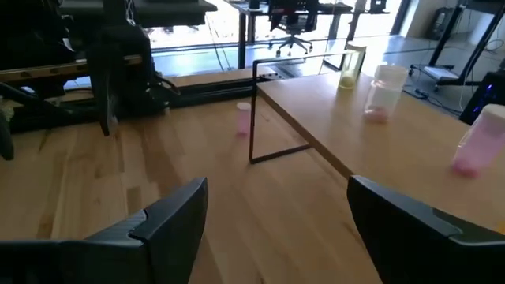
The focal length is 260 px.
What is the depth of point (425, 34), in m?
4.563
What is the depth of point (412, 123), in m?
0.304
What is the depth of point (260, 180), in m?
0.418
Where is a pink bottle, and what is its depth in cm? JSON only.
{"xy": [242, 129], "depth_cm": 52.8}
